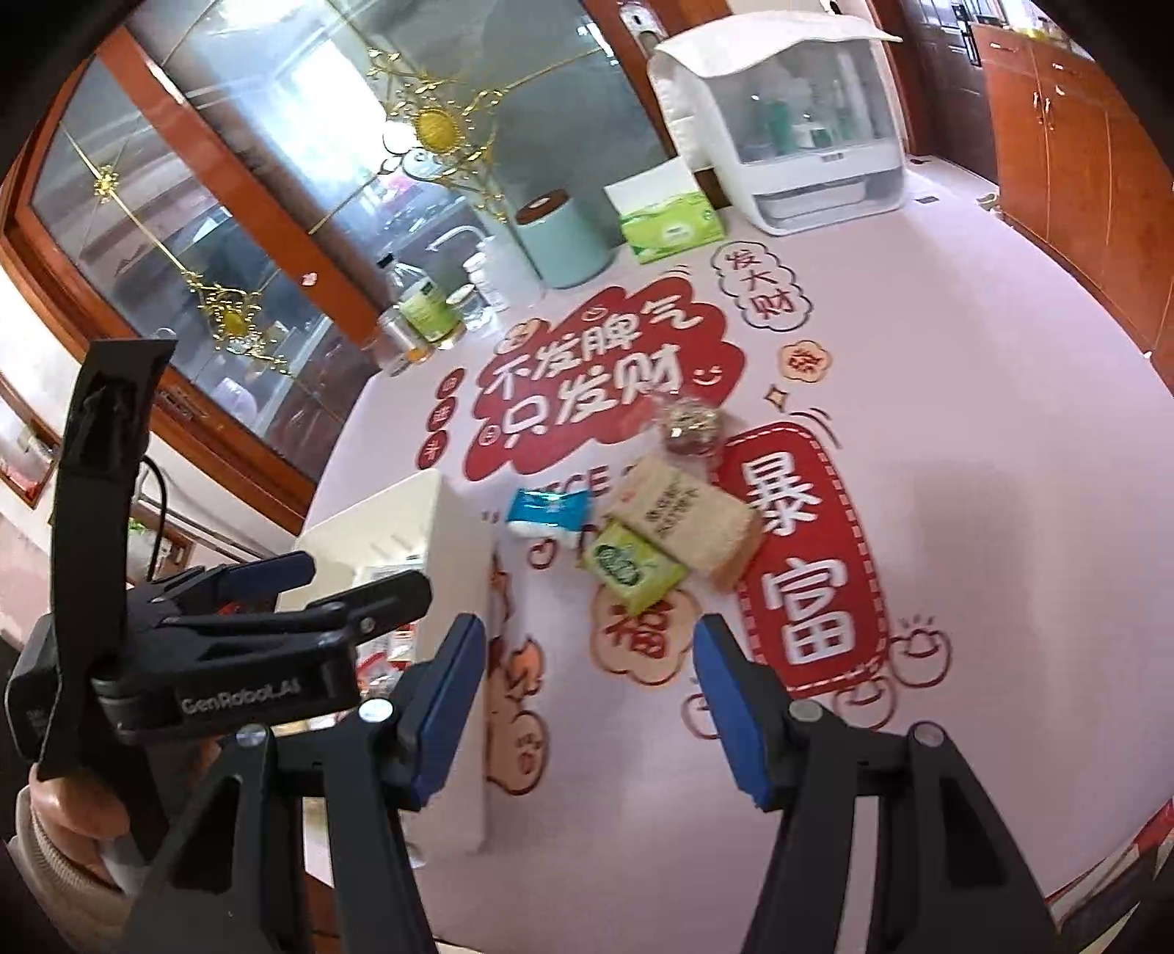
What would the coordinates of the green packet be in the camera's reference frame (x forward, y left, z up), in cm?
(31.0, -3.0, -4.2)

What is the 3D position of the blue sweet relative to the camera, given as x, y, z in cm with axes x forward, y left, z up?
(37.0, 3.1, -0.8)

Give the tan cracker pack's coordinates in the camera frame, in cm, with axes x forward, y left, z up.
(31.1, -7.2, -1.2)

